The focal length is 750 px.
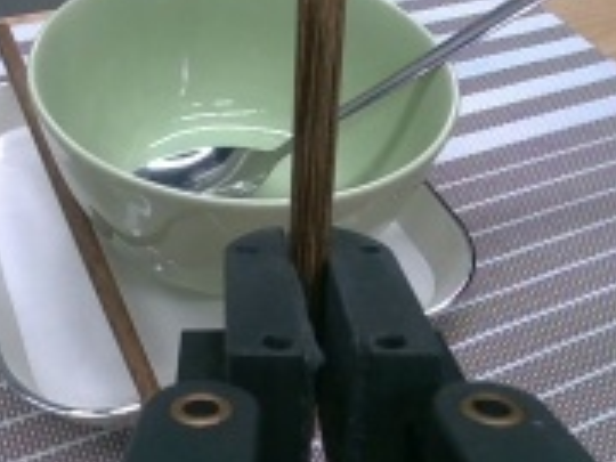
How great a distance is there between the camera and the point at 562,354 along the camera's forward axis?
246 millimetres

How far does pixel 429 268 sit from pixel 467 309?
0.72 inches

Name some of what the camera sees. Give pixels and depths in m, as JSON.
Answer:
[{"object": "chopstick", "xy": [77, 227], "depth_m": 0.218}, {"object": "tray", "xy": [11, 227], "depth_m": 0.244}]

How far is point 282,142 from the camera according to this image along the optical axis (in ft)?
0.88

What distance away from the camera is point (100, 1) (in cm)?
23.5

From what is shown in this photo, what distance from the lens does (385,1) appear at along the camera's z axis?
0.811ft

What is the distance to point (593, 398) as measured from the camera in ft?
0.77

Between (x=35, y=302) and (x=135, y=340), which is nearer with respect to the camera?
(x=135, y=340)

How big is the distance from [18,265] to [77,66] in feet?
0.22

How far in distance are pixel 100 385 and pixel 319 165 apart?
139 millimetres

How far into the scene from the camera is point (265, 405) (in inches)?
3.11

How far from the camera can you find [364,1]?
0.825ft

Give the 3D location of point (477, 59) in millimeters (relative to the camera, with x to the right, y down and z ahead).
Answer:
(78, -80, 361)

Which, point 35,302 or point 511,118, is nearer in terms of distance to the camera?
point 35,302

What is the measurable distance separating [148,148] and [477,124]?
0.471 feet

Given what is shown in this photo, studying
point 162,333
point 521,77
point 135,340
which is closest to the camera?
point 135,340

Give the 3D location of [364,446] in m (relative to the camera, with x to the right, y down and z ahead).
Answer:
(0.006, 0.023, 0.079)

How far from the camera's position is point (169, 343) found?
0.730ft
